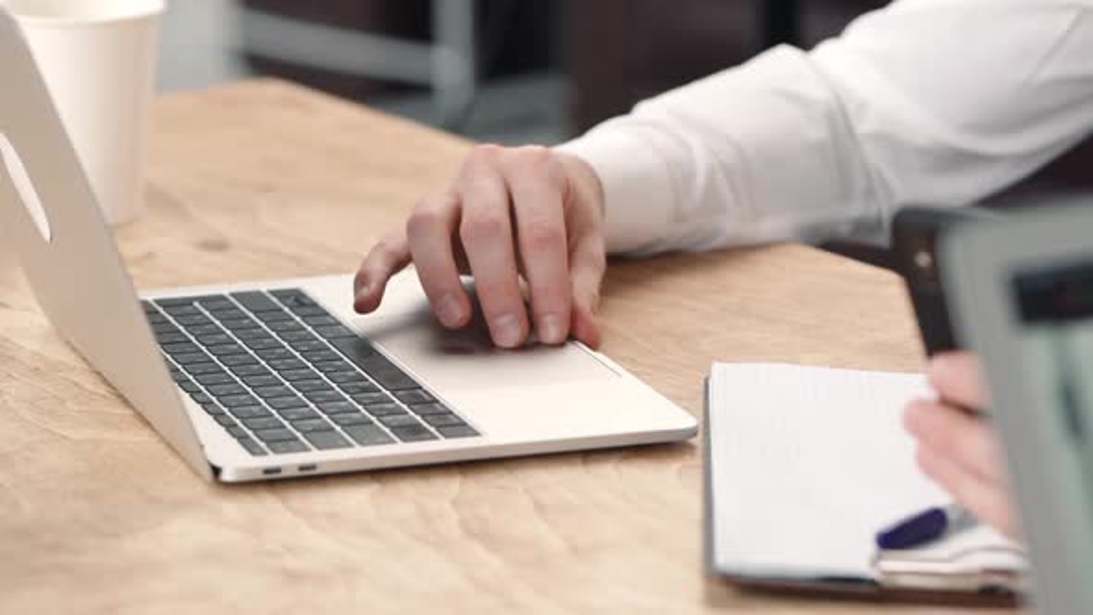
* **which farther the laptop trackpad vs the blue pen:** laptop trackpad
* **max dimension of the laptop trackpad (centimeters):** 13
* **the notebook distance to camera (centimeters):** 121
